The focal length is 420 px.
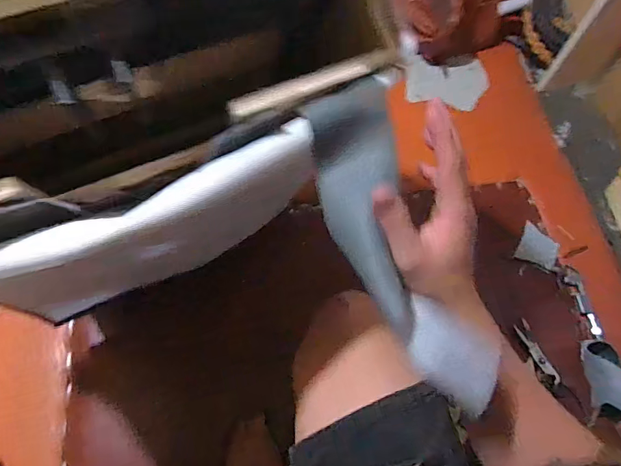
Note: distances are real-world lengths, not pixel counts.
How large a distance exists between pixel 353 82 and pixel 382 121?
0.04m

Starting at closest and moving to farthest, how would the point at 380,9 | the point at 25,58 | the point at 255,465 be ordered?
the point at 25,58, the point at 380,9, the point at 255,465

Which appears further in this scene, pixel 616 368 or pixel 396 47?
pixel 616 368

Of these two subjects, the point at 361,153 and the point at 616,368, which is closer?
the point at 361,153

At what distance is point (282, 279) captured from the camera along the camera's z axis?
76.5cm

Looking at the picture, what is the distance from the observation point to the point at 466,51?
3.524 feet

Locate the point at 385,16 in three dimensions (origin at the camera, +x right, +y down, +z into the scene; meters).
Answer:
(0.067, -0.193, 0.375)

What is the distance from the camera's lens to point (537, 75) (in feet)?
3.48

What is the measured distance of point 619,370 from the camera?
2.466 ft

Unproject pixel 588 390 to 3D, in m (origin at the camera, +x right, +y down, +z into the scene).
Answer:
(0.512, 0.290, 0.786)

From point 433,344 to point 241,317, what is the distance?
499 millimetres

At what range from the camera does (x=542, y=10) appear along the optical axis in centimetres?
106.6

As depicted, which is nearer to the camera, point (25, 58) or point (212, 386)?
point (25, 58)

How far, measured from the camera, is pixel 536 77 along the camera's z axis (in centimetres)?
107.1

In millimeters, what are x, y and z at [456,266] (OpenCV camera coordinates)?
(118, 27, 341)

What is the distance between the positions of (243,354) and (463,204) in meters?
0.55

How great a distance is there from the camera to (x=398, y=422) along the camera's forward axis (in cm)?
47.6

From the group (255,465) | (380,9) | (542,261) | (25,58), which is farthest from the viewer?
(542,261)

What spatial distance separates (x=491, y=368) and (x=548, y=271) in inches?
24.72

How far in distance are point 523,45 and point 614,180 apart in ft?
1.38

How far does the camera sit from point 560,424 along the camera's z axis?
0.38 meters

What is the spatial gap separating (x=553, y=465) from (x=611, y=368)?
506 millimetres

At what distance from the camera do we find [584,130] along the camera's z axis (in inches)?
40.45
